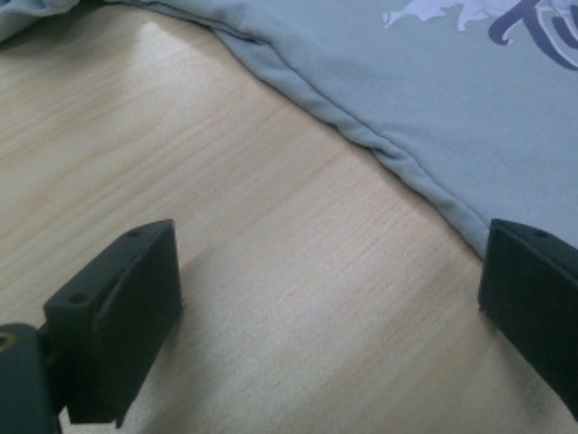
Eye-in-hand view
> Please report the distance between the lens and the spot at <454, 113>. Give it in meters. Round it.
0.13
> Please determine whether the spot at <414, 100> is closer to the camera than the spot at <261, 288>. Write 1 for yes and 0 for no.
0
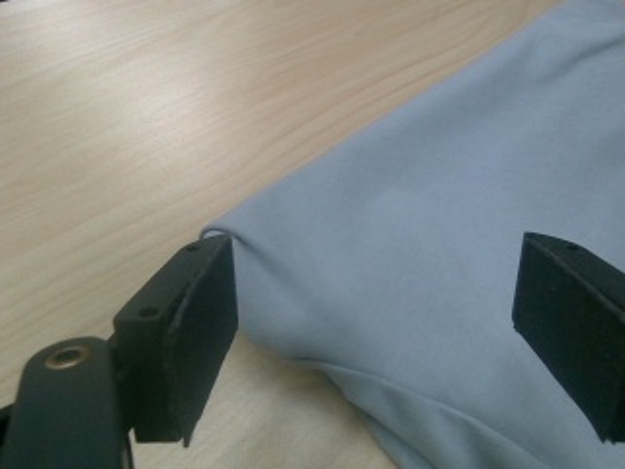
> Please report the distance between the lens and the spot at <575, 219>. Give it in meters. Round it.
0.21
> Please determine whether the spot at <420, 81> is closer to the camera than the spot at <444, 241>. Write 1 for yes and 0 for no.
0
